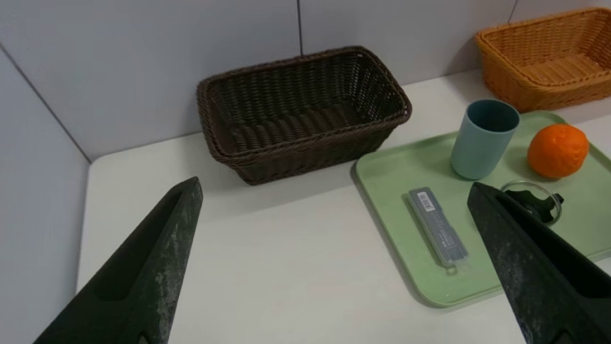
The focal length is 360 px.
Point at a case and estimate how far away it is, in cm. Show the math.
Position in the image: (438, 226)
Edge pixels: (418, 188), (455, 263)
Size in the image = √((455 − 418)² + (263 − 188)²) = 84 px
True size ≈ 12.0 cm
Distance from the camera = focal length × true size / size in the image = 360 × 12.0 / 84 = 51.4 cm
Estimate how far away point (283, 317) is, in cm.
44.2
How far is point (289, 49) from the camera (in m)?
0.587
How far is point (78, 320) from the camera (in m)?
0.069
